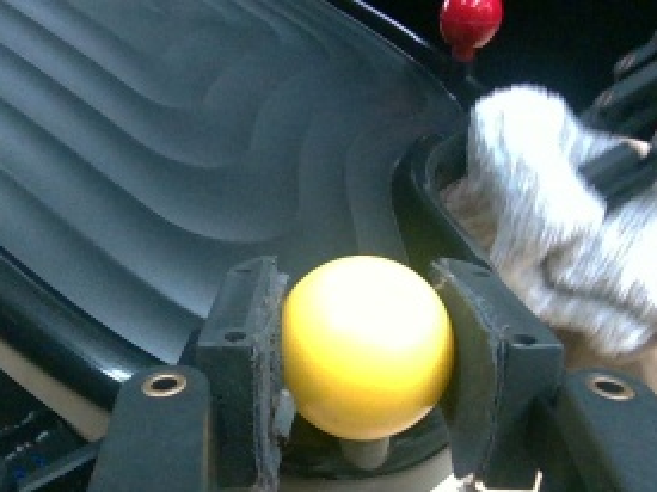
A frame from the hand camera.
Q: If the photo were mistakenly rotated 180 degrees and then flipped left-to-right, which side of centre would the cloth located at [615, 273] be on, left or right?
A: Right.
Q: Should a planner that only sees the right half of the picture be able to grasp the cloth located at [615, 273]?
A: Yes.
